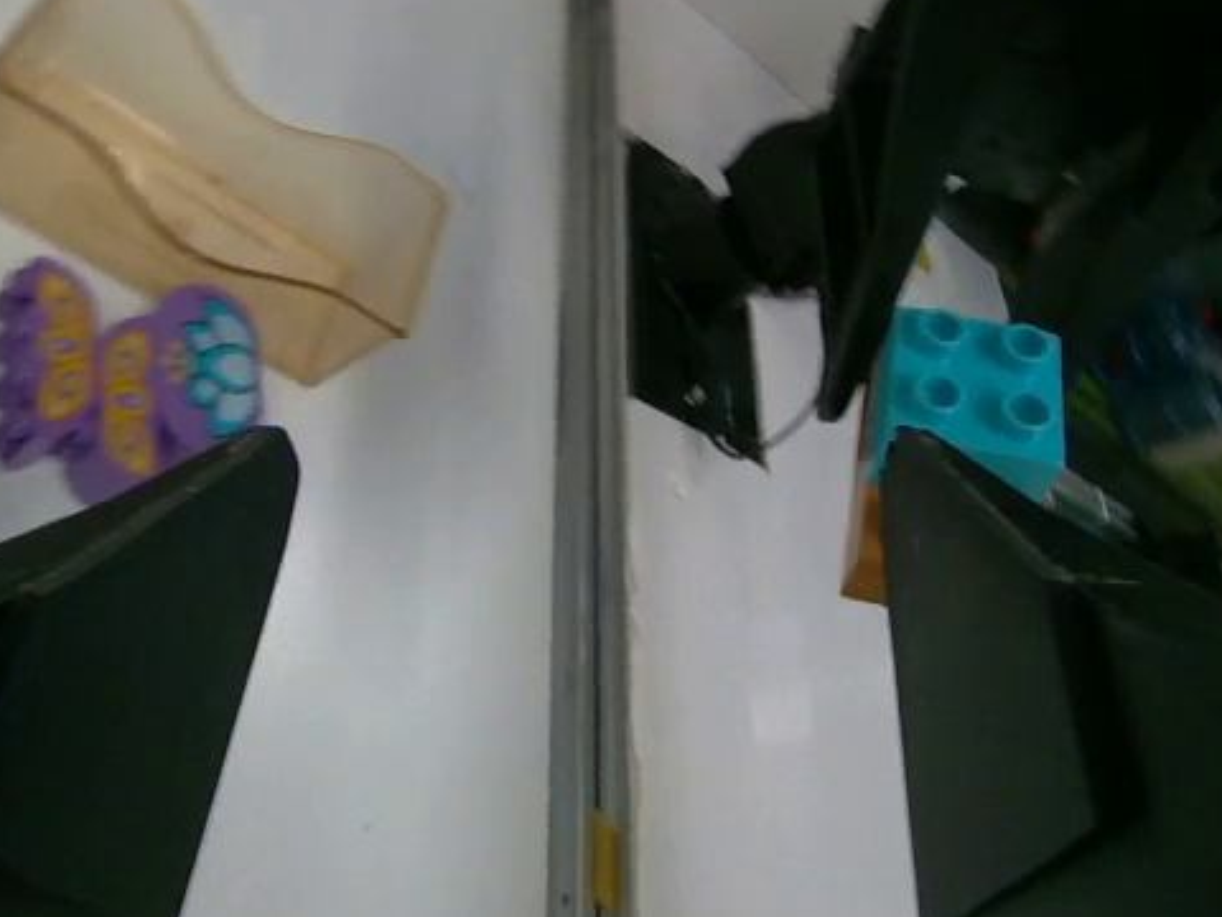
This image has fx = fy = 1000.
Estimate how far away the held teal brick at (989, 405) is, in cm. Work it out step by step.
Physical size ~ 3.4 cm
Edge pixels: (873, 391), (1063, 414)
Size in the image = sqrt((1063 - 873)**2 + (414 - 391)**2) = 191 px
Distance from the camera = focal length * physical size / size in the image = 1000 * 3.4 / 191 = 17.8 cm
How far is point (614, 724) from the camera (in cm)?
45.3
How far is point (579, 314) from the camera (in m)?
0.558
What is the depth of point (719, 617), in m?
0.531
